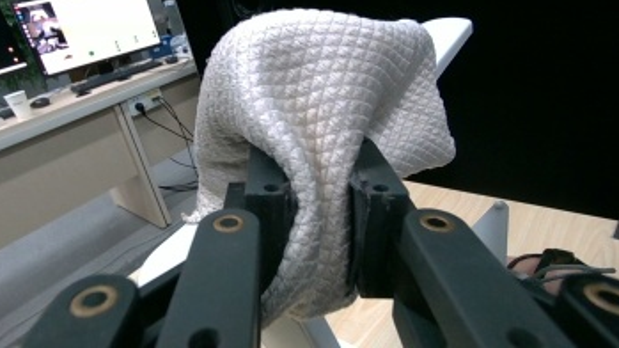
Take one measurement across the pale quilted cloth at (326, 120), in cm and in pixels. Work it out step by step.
True size ~ 7.4 cm
Endpoints: (306, 317), (337, 13)
Size in pixels = sqrt((337 - 306)**2 + (317 - 13)**2) = 306 px
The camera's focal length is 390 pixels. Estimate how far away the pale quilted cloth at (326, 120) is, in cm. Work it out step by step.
Depth = focal length * true size / size in pixels = 390 * 7.4 / 306 = 9.4 cm
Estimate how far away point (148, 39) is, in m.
2.041
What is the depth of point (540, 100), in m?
1.078
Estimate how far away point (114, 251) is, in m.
1.849
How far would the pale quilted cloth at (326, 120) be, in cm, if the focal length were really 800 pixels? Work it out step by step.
Depth = focal length * true size / size in pixels = 800 * 7.4 / 306 = 19.3 cm
